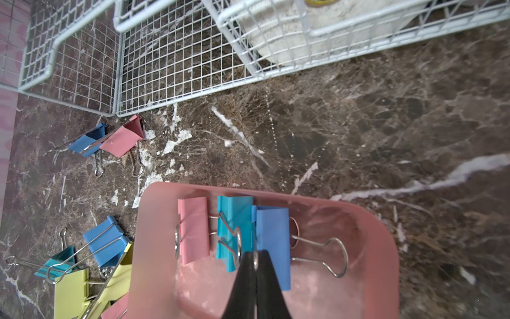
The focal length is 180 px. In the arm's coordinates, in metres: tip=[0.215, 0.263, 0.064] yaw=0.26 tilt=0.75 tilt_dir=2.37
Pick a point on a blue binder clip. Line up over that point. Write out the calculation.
Blue binder clip: pixel (273, 234)
Spot straight below the gripper: (274, 245)
Offset right in the picture ≈ 0.000 m
Offset up in the picture ≈ 0.006 m
Picture right, in the arm's axes = (cos(yaw), sin(yaw)) = (cos(0.26), sin(0.26)) = (0.966, 0.257)
Picture up, in the arm's axes = (-sin(yaw), cos(yaw)) = (-0.257, 0.966)
Move = offset right · picture right + offset up · picture up = 0.000 · (0.966, 0.257) + 0.006 · (-0.257, 0.966) = (-0.002, 0.006) m
Goal = tip + move = (0.215, 0.263) + (-0.002, 0.006) = (0.213, 0.269) m
Distance to move = √((-0.002)² + 0.006²) = 0.006 m
Lined up before the move (within 0.02 m)? 0.006 < 0.02, so yes
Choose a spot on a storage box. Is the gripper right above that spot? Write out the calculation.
Storage box: pixel (154, 221)
Spot straight below the gripper: (274, 245)
Offset right in the picture ≈ -0.114 m
Offset up in the picture ≈ 0.007 m
Picture right, in the arm's axes = (cos(yaw), sin(yaw)) = (cos(0.26), sin(0.26)) = (0.966, 0.257)
Picture up, in the arm's axes = (-sin(yaw), cos(yaw)) = (-0.257, 0.966)
Move = offset right · picture right + offset up · picture up = -0.114 · (0.966, 0.257) + 0.007 · (-0.257, 0.966) = (-0.112, -0.023) m
Goal = tip + move = (0.215, 0.263) + (-0.112, -0.023) = (0.103, 0.240) m
Distance to move = √((-0.112)² + (-0.023)²) = 0.114 m
Lined up (within 0.02 m)? 0.114 ≥ 0.02, so no
